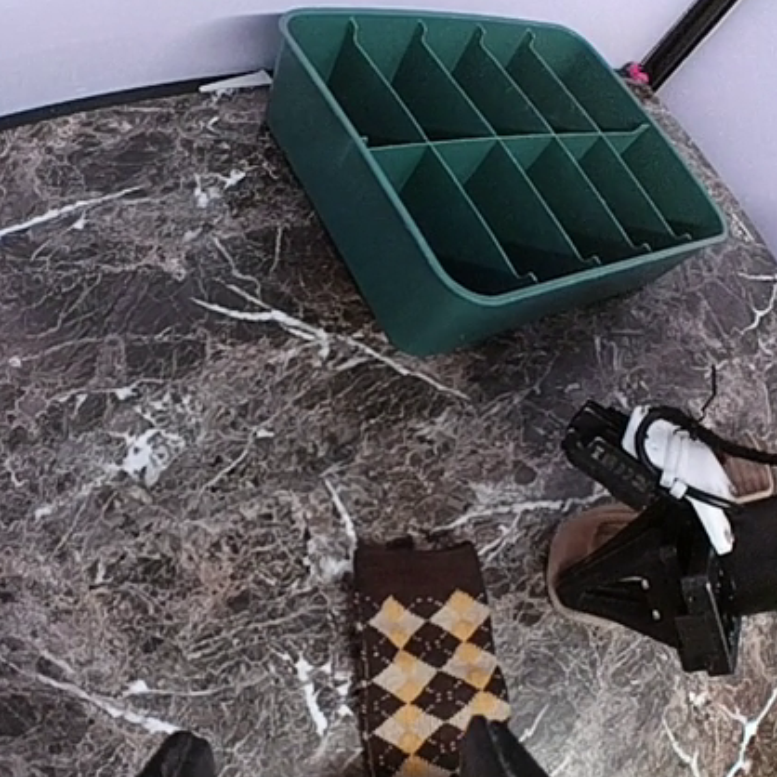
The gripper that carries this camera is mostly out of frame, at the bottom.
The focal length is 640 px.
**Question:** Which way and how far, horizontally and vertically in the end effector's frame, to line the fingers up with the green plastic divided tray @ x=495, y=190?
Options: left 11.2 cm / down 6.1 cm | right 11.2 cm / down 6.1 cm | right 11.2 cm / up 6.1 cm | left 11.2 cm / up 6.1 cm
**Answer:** right 11.2 cm / up 6.1 cm

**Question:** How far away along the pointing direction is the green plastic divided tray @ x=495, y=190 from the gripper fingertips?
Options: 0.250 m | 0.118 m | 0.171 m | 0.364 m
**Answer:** 0.364 m

